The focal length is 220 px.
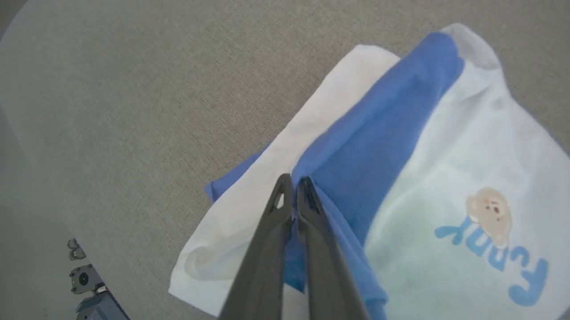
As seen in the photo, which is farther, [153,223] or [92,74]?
[92,74]

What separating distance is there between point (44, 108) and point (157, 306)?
22.3 centimetres

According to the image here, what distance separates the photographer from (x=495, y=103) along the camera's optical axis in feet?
0.46

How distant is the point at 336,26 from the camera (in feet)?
0.57

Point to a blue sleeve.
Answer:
(379, 133)

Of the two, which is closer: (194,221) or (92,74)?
(194,221)

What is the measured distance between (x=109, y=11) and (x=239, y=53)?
0.16 m

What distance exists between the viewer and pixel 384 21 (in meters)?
0.17

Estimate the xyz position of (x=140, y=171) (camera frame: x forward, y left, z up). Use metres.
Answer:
(0.172, 0.115, -0.010)

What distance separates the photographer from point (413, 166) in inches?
5.66

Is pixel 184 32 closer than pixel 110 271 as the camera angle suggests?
No

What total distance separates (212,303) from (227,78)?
0.541 feet

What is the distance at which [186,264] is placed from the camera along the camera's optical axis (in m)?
0.15

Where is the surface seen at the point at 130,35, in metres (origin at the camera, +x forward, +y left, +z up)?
(0.201, 0.146, 0.117)

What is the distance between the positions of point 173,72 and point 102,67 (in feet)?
0.26

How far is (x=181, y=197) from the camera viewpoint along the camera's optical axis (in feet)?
0.53

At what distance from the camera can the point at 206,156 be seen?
16.6 centimetres

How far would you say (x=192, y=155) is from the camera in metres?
0.17
